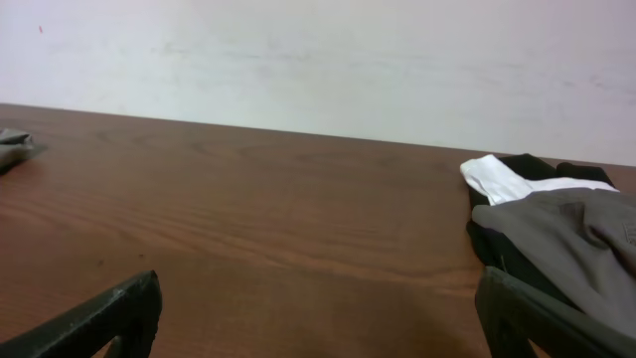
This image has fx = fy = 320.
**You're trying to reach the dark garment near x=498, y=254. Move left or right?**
Right, judging by the image.

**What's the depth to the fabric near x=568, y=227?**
Around 31.7 centimeters.

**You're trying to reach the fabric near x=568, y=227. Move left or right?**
It's right for the fabric near x=568, y=227.

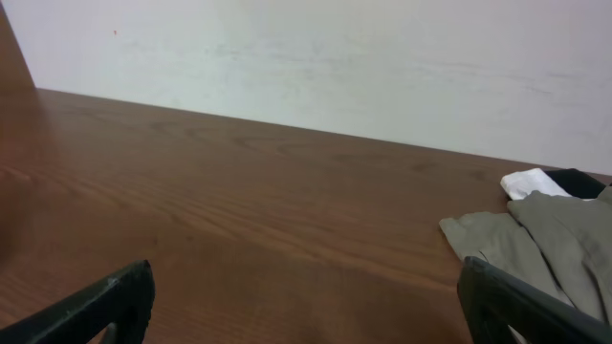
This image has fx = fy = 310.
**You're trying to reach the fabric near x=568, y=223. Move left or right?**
Right, judging by the image.

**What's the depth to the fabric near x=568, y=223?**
Around 30.5 centimeters.

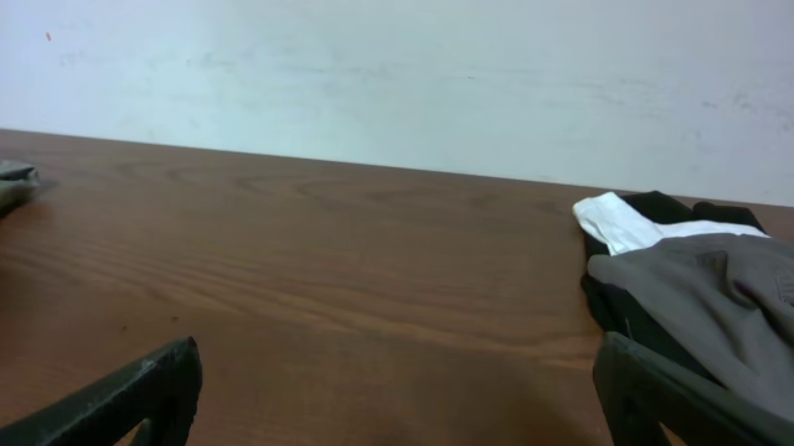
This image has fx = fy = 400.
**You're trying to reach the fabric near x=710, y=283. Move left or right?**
Right, judging by the image.

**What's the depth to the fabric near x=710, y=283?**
Around 31.8 centimeters.

